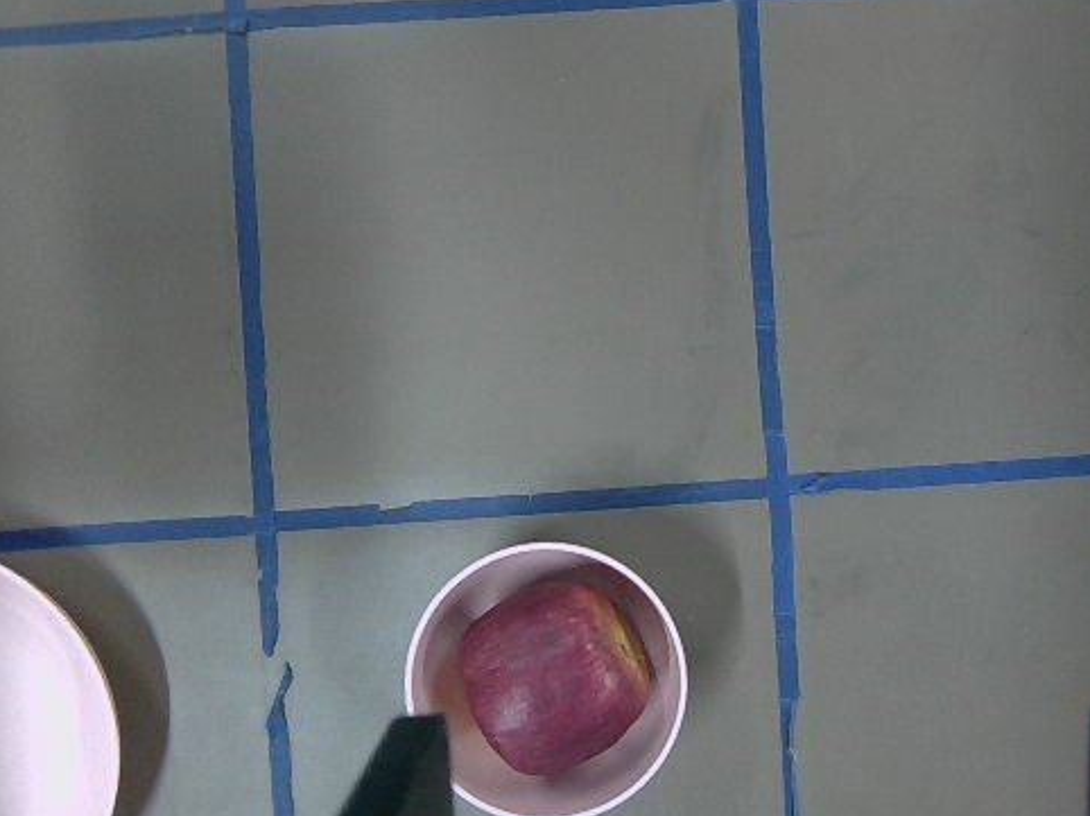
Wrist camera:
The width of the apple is 8 cm.
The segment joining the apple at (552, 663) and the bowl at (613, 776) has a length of 6 cm.
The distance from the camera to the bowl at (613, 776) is 47 cm.
